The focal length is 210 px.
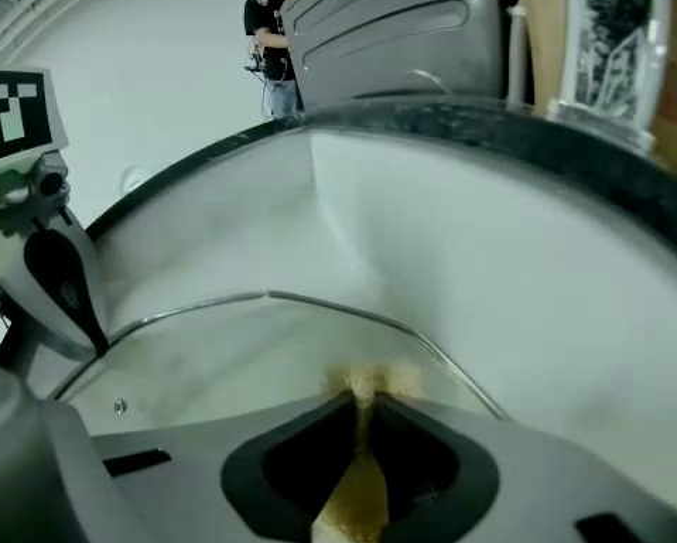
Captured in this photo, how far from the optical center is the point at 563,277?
4.9 cm

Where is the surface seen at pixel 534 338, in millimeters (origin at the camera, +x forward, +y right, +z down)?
(63, 79, 26)

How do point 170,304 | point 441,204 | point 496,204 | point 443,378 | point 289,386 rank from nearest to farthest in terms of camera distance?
point 496,204
point 441,204
point 443,378
point 289,386
point 170,304

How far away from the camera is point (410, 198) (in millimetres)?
109

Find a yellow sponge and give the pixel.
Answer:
(356,499)

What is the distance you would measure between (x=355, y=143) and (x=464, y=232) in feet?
0.320

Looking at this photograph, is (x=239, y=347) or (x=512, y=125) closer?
(x=512, y=125)

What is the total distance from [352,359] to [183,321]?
0.156 metres

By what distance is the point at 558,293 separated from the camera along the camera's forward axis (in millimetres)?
51

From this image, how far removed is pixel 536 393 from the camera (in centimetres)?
6.5

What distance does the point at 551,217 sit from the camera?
0.048 metres

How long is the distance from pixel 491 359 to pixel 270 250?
7.74 inches

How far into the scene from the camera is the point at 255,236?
0.204m

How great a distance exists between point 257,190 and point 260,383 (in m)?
0.172

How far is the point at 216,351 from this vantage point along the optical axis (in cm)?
16.4

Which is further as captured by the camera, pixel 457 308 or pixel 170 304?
pixel 170 304

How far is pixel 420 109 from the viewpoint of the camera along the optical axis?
70mm

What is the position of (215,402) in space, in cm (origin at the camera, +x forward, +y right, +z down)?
(13.7, -9.7, 9.7)
